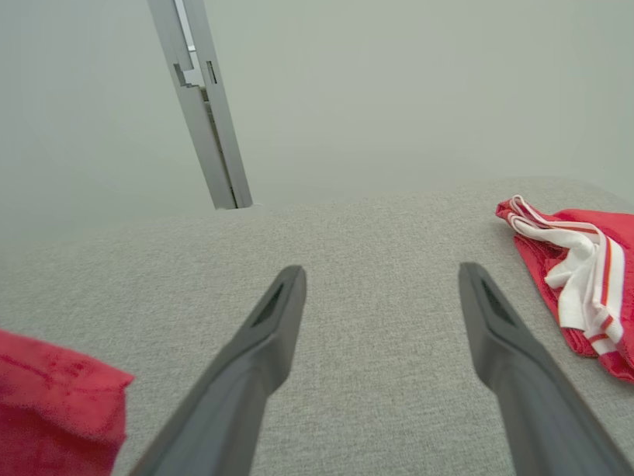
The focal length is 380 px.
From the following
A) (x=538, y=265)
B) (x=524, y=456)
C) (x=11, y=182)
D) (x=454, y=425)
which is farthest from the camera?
(x=11, y=182)

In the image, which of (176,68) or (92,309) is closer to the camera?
(92,309)

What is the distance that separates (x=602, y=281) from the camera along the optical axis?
0.21m

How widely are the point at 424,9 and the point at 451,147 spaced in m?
0.24

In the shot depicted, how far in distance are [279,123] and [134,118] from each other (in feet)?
0.82

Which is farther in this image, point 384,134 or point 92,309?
point 384,134

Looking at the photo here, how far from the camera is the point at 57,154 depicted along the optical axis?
75.2cm

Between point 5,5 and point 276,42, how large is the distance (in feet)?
1.35

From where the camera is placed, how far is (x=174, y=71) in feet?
2.21

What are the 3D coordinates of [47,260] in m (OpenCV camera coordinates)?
(-0.260, 0.022, 0.405)

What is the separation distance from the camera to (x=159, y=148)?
0.74 metres

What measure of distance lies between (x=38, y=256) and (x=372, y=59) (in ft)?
1.78

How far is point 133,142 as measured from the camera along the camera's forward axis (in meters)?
0.73

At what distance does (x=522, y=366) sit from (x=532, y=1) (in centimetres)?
73.7

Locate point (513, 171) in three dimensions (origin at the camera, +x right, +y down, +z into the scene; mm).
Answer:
(394, -135, 734)

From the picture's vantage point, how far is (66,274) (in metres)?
0.37

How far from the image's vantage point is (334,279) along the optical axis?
30.7 cm

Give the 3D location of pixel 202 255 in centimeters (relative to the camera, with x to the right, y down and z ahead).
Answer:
(-10.3, 1.7, 36.6)

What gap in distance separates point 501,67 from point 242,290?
610 millimetres

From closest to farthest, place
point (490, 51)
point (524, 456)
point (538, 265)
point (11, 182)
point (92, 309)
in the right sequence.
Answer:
1. point (524, 456)
2. point (538, 265)
3. point (92, 309)
4. point (490, 51)
5. point (11, 182)

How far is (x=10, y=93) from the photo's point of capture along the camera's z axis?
0.70 m

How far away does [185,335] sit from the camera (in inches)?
10.82

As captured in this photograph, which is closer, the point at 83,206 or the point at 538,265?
the point at 538,265
